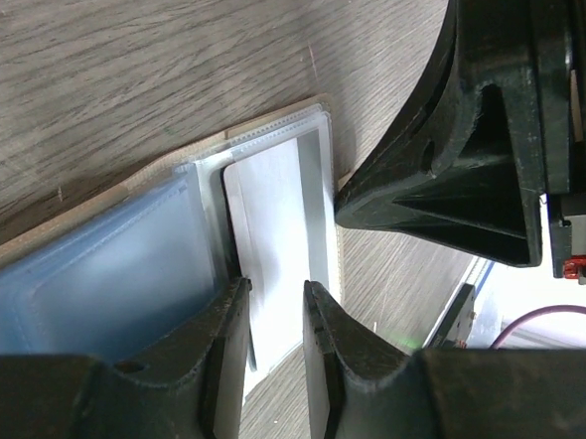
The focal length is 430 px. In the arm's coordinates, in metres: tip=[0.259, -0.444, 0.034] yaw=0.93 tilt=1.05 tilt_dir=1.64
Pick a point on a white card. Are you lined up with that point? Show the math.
White card: at (282, 222)
Going straight down, the gripper lands at: (244, 278)
Offset right in the picture ~ 0.016 m
Offset up in the picture ~ 0.018 m
Picture right, in the arm's axes = (cos(yaw), sin(yaw)) = (cos(0.93), sin(0.93)) = (0.598, 0.802)
Picture up, in the arm's axes = (-sin(yaw), cos(yaw)) = (-0.802, 0.598)
Move = offset right * picture right + offset up * picture up = 0.016 * (0.598, 0.802) + 0.018 * (-0.802, 0.598) = (-0.005, 0.024) m
New position = tip + move = (0.259, -0.444) + (-0.005, 0.024) = (0.254, -0.420) m
Distance to move = sqrt((-0.005)**2 + 0.024**2) = 0.025 m
Lined up (within 0.02 m)? 0.025 >= 0.02, so no
